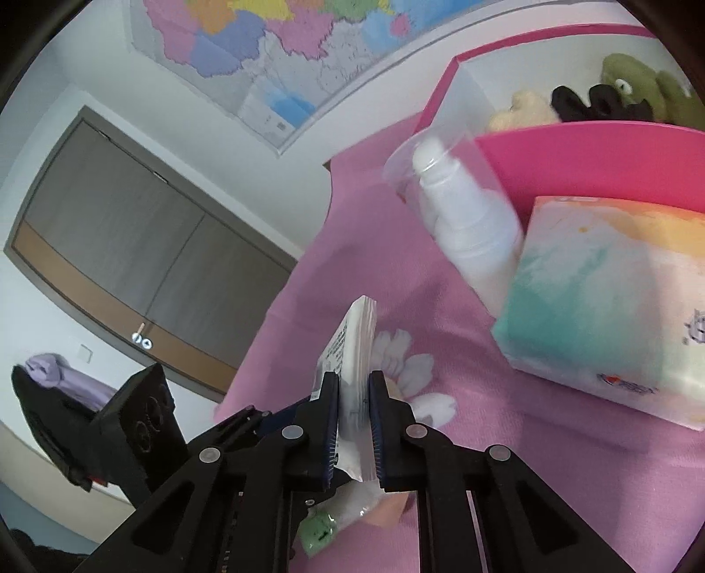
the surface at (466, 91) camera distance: 18.4 centimeters.
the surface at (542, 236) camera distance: 10.2 centimeters.
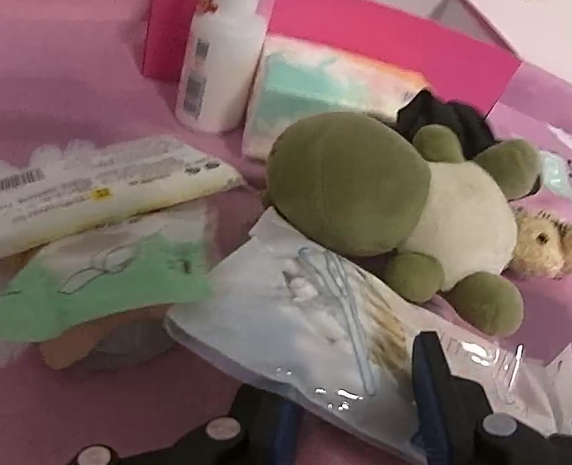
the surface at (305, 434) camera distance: 14.2 centimeters.
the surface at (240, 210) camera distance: 20.8 centimeters.
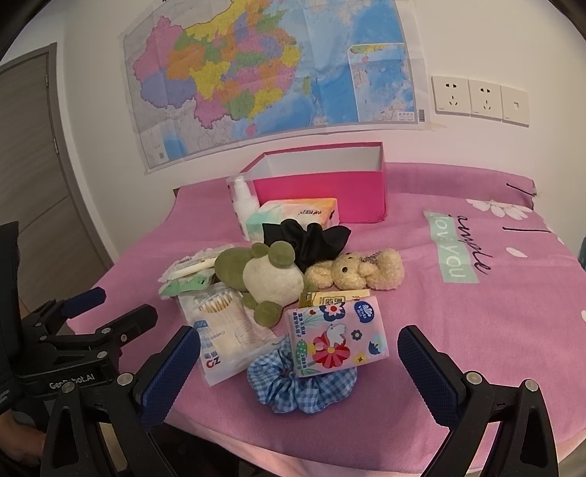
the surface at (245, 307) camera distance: 27.5 centimeters.
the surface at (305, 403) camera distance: 15.2 centimeters.
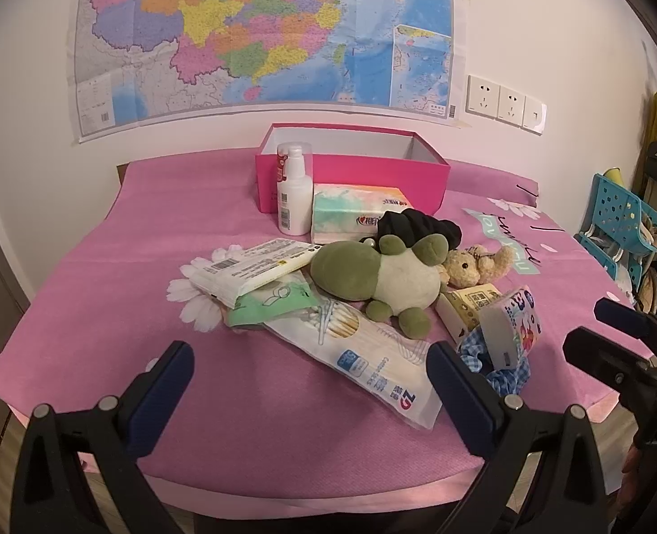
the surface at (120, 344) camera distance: 19.4 centimeters.
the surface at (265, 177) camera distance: 36.4 centimeters.
